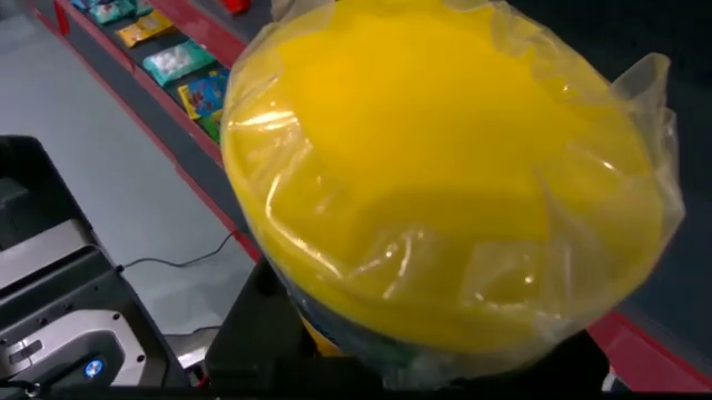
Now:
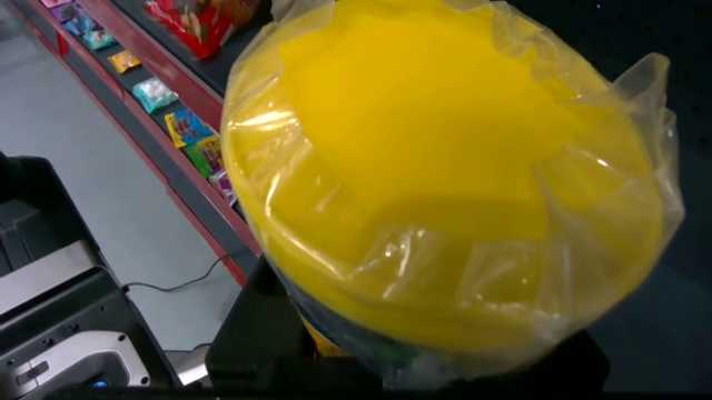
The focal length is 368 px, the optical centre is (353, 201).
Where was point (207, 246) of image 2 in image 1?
[218, 220]
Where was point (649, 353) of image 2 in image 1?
[689, 267]
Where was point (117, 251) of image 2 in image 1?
[128, 228]
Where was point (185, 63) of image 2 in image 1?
[217, 15]
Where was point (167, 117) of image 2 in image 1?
[180, 89]
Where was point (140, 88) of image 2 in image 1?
[151, 61]
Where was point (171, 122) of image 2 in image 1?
[185, 94]
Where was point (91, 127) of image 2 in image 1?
[96, 106]
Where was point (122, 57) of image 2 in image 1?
[131, 30]
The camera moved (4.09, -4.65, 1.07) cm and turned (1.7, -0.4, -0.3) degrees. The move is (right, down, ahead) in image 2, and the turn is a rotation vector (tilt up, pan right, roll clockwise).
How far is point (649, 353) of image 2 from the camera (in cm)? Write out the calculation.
Match in image 1: (689, 267)
Lens distortion: small
Without the rotation = (689, 267) rotated by (-1.7, 0.4, 0.3) degrees = (695, 281)
Disparity in y = 281 − 353 = -72 px
Pixels from centre = 281 − 201 = 80 px
Depth = (focal length × move down − pixels from centre × move ahead) ÷ disparity = (368 × (-4.65) − 80 × 1.07) ÷ (-72) = (-1711.2 − 85.6) ÷ (-72) = -1796.8 ÷ (-72) = 25.0 cm
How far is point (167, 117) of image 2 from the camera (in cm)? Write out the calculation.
Match in image 1: (180, 89)
Lens distortion: small
Without the rotation = (180, 89) rotated by (-1.7, 0.4, 0.3) degrees = (185, 100)
Disparity in x = 185 − 167 = 18 px
Pixels from centre = 185 − 353 = -168 px
Depth = (focal length × move right − pixels from centre × move ahead) ÷ disparity = (368 × 4.09 − (-168) × 1.07) ÷ 18 = (1505.12 − (-179.76)) ÷ 18 = 1684.88 ÷ 18 = 93.6 cm
